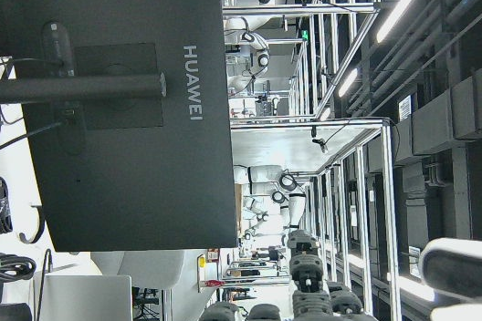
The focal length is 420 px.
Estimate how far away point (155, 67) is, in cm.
61.8
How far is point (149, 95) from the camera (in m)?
0.587
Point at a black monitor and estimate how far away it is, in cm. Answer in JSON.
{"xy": [133, 171], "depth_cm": 66.2}
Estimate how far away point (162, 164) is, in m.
0.657
